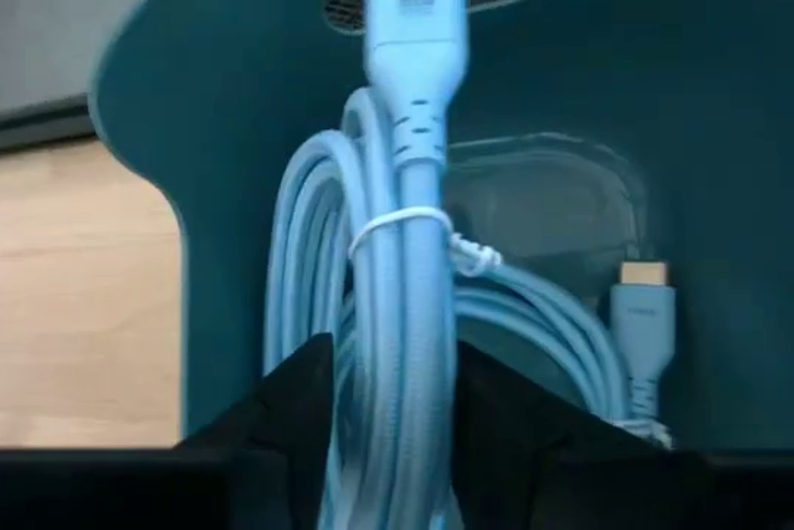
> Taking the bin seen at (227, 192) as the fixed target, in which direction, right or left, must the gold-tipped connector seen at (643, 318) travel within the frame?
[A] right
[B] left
[B] left
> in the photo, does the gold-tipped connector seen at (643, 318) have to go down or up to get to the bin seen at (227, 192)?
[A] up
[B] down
[A] up
